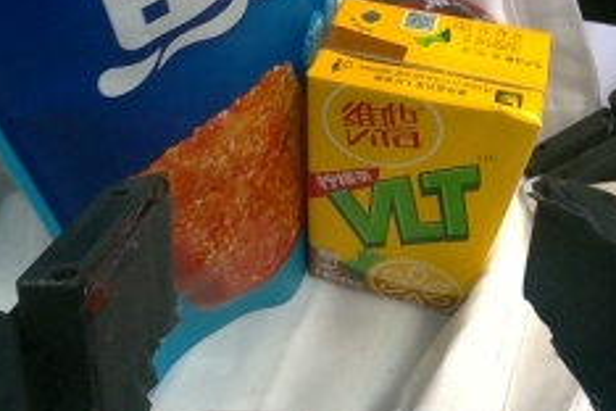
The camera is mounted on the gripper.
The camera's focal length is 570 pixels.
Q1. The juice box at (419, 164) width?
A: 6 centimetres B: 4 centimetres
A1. A: 6 centimetres

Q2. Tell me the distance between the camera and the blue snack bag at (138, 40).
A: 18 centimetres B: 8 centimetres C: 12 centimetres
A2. C: 12 centimetres

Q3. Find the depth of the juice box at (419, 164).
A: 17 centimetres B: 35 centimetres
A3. A: 17 centimetres

